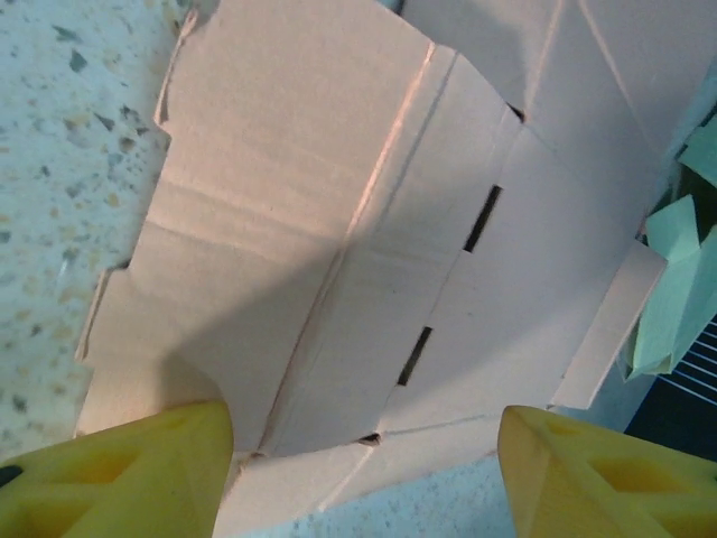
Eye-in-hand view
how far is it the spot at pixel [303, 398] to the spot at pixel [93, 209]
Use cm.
Best guess: 6.3cm.
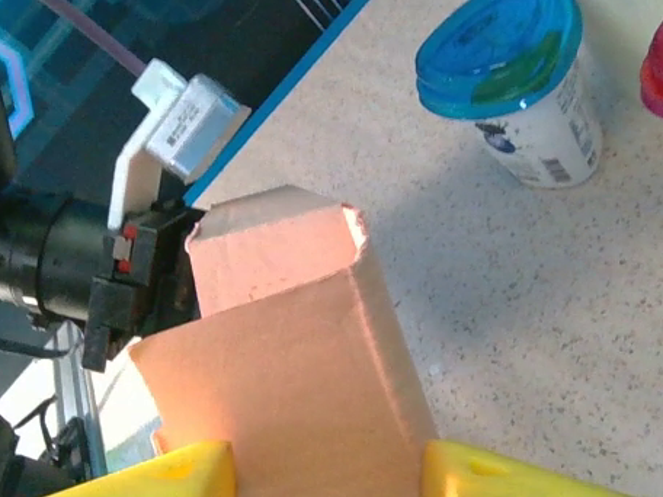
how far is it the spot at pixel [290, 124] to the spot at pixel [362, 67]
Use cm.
Best guess: 10.6cm.
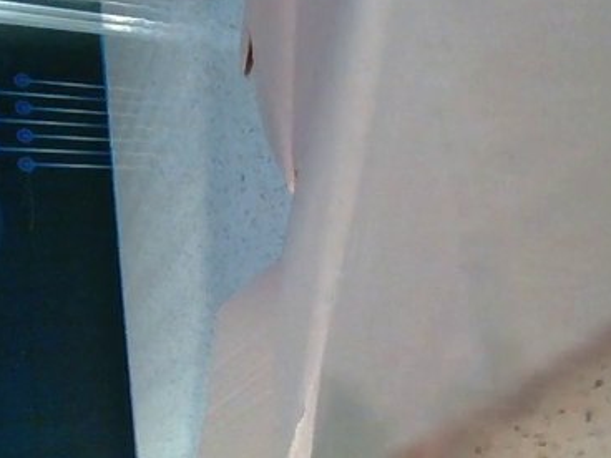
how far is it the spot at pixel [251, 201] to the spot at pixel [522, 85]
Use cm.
Best guess: 20.8cm.
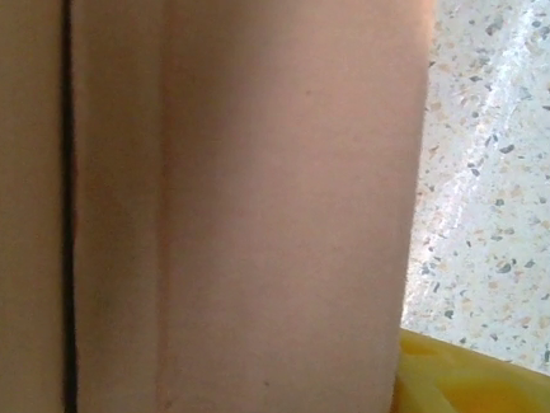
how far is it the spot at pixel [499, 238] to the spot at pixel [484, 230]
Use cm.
Best guess: 0.6cm.
